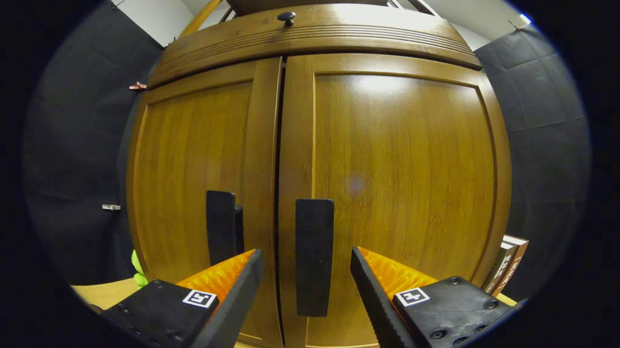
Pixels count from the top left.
Input: Please report the distance between the lens and pixel (294, 116). Round it.
Output: About 19 centimeters
Input: Can you measure pixel (230, 30) to pixel (286, 161)? Round it.
Output: About 28 centimeters
Input: Of pixel (428, 155) and pixel (200, 234), which one is farther from the camera?
Output: Pixel (200, 234)
Input: how far away is pixel (199, 42) from pixel (200, 234)
Round it.
Output: About 35 centimeters
